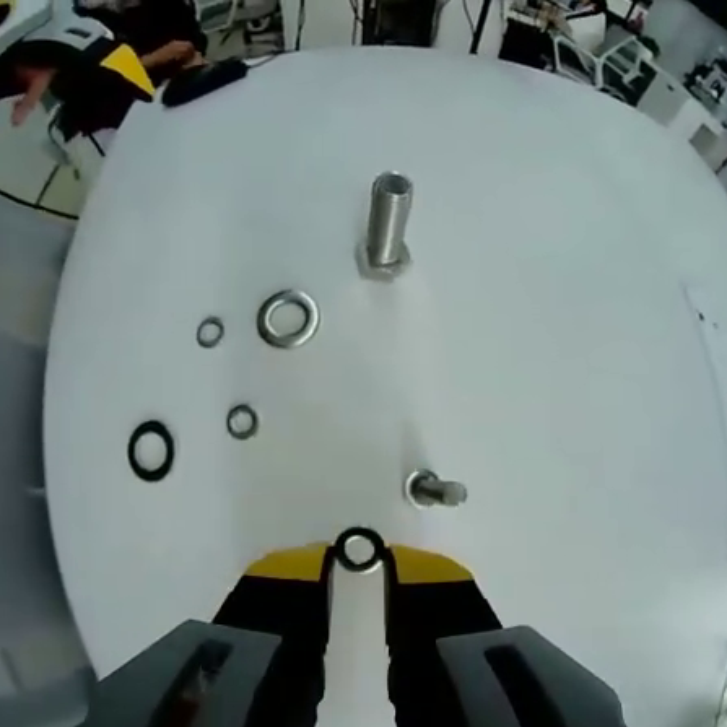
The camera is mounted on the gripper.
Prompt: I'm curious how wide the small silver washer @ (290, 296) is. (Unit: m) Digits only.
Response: 0.036

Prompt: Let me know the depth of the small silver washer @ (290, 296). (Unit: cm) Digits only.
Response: 19.6

